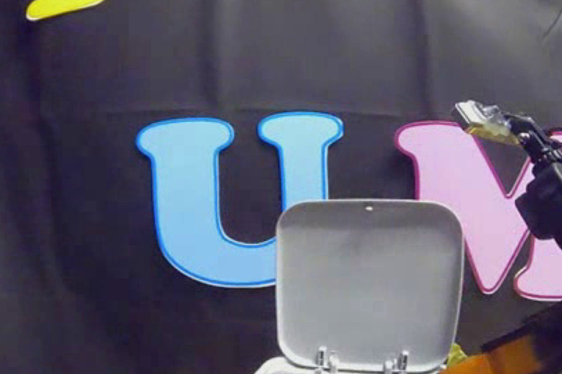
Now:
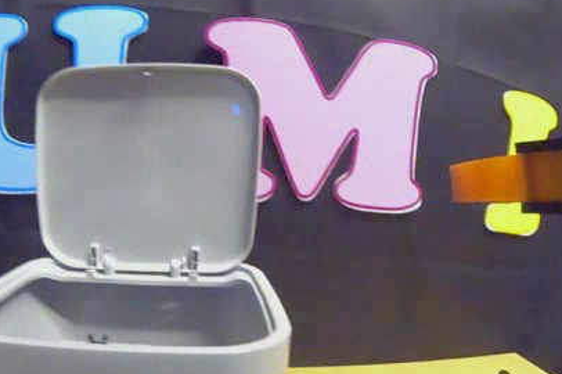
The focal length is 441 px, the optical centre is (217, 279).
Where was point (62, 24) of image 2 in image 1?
[266, 130]
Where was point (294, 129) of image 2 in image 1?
[478, 229]
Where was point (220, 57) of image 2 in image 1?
[411, 162]
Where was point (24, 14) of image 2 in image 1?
[228, 119]
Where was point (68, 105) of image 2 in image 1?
[301, 233]
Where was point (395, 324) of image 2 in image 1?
out of view
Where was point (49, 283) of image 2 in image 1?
out of view
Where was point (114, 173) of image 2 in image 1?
[342, 291]
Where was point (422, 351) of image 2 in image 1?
out of view
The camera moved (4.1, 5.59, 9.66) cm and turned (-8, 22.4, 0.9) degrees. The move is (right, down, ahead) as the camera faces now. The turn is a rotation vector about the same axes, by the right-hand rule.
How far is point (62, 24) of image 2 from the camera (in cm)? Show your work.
Match in image 1: (266, 130)
Lens distortion: too large to triangulate
Depth by eye ≈ 49.9 cm
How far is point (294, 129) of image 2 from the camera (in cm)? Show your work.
Match in image 1: (478, 229)
Lens distortion: too large to triangulate
Depth by eye ≈ 59.8 cm
